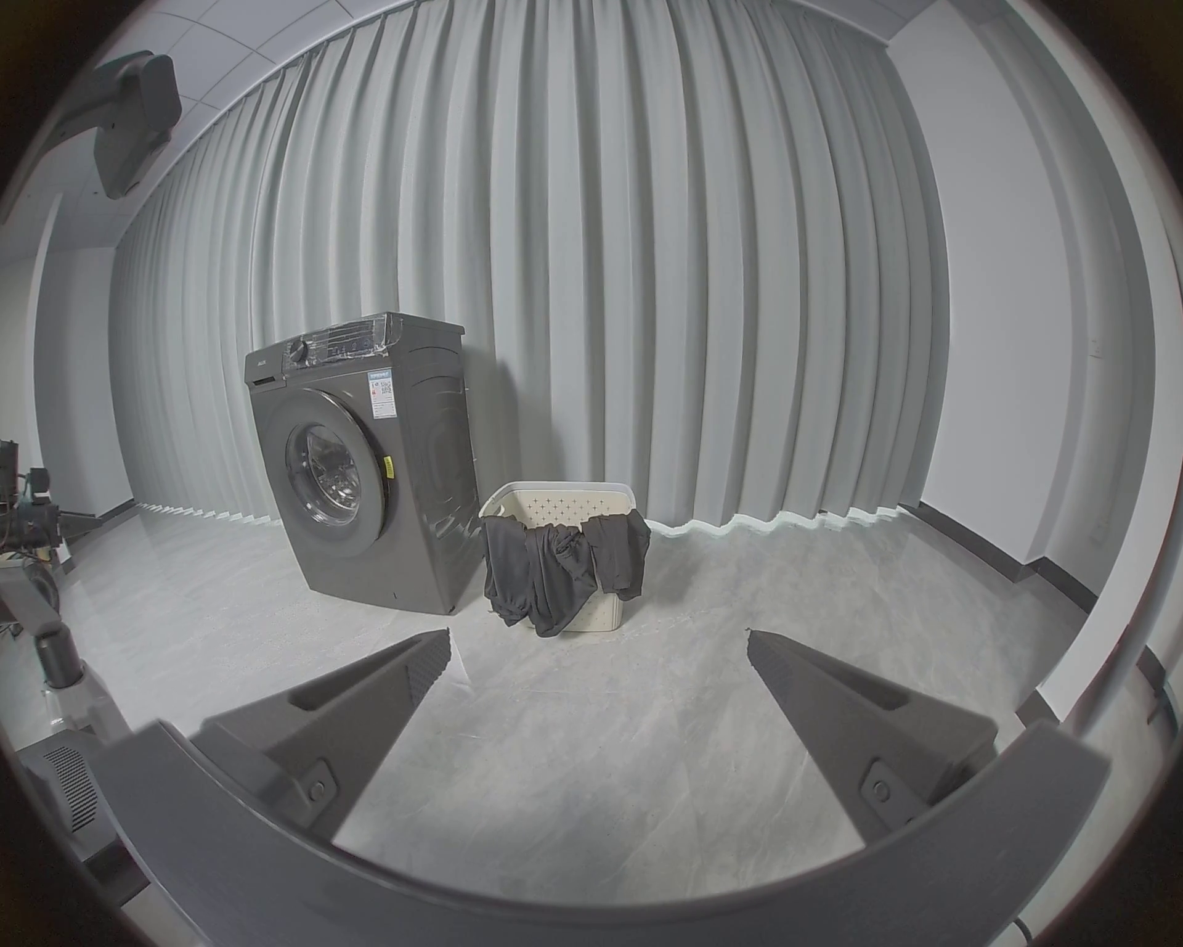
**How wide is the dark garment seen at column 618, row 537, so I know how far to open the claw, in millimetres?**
125 millimetres.

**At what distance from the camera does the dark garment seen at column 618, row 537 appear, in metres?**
0.662 metres.

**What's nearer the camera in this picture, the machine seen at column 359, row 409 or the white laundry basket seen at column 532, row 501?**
The machine.

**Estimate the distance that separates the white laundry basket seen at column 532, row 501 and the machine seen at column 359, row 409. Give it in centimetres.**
53.5 centimetres.

